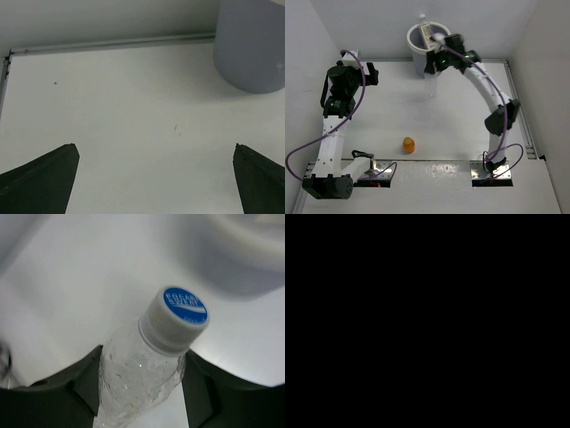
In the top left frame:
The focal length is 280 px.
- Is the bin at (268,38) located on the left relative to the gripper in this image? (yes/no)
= no
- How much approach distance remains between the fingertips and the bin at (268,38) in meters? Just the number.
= 0.300
